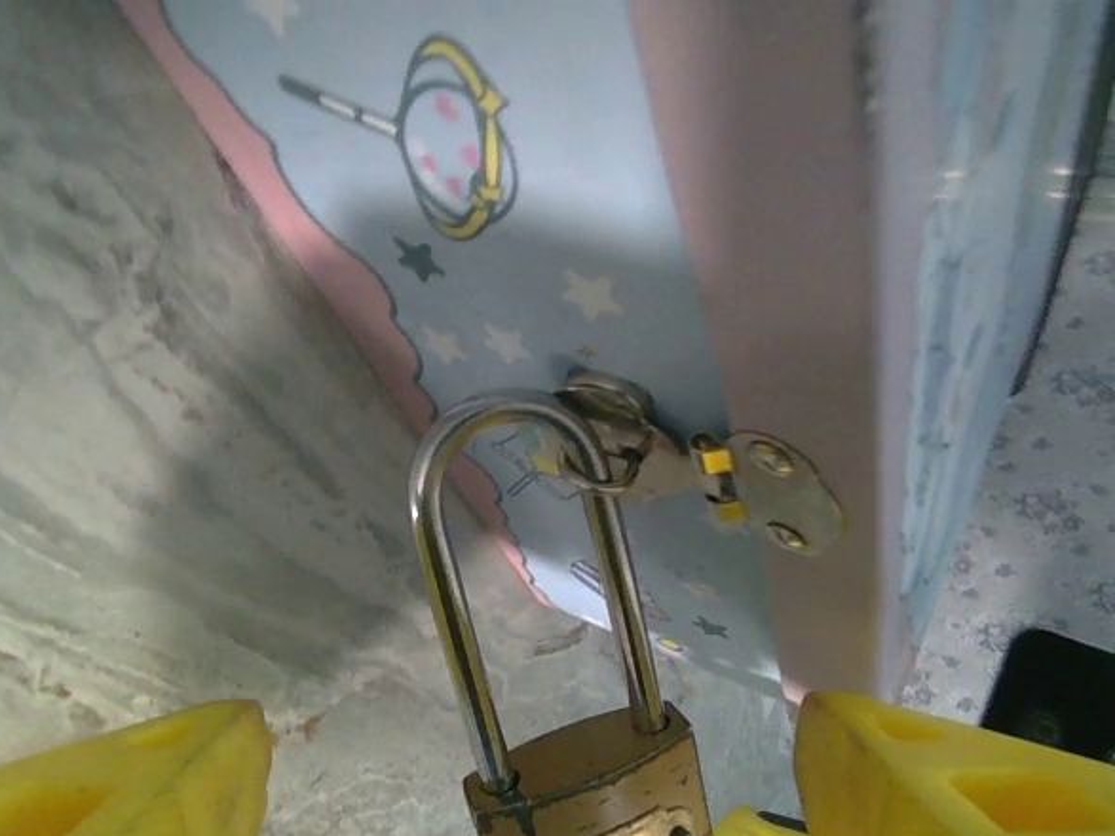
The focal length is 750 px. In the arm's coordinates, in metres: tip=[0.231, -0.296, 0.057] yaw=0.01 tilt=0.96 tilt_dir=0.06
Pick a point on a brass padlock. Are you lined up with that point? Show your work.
Brass padlock: pixel (593, 812)
Spot straight below the gripper: (304, 621)
Error right in the image ≈ 0.002 m
Error up in the image ≈ -0.009 m
Image right, in the arm's axes = (cos(yaw), sin(yaw)) = (cos(0.01), sin(0.01)) = (1.000, 0.010)
Image up, in the arm's axes = (-sin(yaw), cos(yaw)) = (-0.010, 1.000)
Move = error right × image right + error up × image up = 0.002 × (1.000, 0.010) + (-0.009) × (-0.010, 1.000) = (0.002, -0.009) m
New position = tip + move = (0.231, -0.296) + (0.002, -0.009) = (0.233, -0.305) m
Length of the move = √(0.002² + (-0.009)²) = 0.009 m
Lined up (within 0.02 m)? 0.009 < 0.02, so yes
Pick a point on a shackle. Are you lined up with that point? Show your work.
Shackle: pixel (530, 407)
Spot straight below the gripper: (304, 621)
Error right in the image ≈ 0.009 m
Error up in the image ≈ 0.040 m
Image right, in the arm's axes = (cos(yaw), sin(yaw)) = (cos(0.01), sin(0.01)) = (1.000, 0.010)
Image up, in the arm's axes = (-sin(yaw), cos(yaw)) = (-0.010, 1.000)
Move = error right × image right + error up × image up = 0.009 × (1.000, 0.010) + 0.040 × (-0.010, 1.000) = (0.009, 0.040) m
New position = tip + move = (0.231, -0.296) + (0.009, 0.040) = (0.240, -0.256) m
Length of the move = √(0.009² + 0.040²) = 0.041 m
Lined up (within 0.02 m)? 0.041 ≥ 0.02, so no
